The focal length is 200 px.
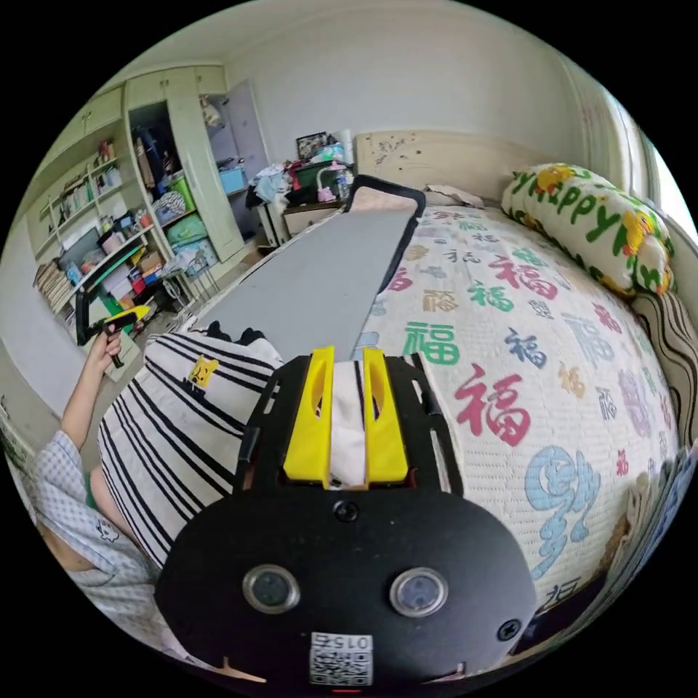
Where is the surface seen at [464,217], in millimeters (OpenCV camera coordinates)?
(639, -753, 886)

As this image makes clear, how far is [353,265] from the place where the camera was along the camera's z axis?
1.803 feet

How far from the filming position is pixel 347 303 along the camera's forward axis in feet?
1.399

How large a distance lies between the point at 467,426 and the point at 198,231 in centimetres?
260.2

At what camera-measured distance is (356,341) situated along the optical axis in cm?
35.4

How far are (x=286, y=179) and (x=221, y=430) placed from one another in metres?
2.114

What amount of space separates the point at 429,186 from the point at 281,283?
1.310m

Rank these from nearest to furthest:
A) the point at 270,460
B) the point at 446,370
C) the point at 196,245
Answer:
the point at 270,460, the point at 446,370, the point at 196,245

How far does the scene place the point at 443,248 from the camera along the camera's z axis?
0.606 m

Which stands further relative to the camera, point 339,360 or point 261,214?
point 261,214

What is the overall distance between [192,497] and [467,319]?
545 mm

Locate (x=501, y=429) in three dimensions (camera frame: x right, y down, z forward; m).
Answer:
(0.201, 0.102, 0.217)

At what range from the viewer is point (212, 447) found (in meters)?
0.239

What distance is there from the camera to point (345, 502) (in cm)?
4.7

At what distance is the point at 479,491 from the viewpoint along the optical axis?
6.97 inches

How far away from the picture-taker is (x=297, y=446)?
0.066 meters

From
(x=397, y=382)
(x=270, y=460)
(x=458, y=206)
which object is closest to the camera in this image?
(x=270, y=460)

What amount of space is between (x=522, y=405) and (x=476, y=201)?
59.74 inches

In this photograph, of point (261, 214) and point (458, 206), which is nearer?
point (458, 206)

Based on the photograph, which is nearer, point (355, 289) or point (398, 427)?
point (398, 427)

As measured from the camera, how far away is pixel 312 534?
0.126 ft

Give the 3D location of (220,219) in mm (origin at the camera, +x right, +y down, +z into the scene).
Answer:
(-1447, -1488, 1715)

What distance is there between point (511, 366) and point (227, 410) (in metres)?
0.457
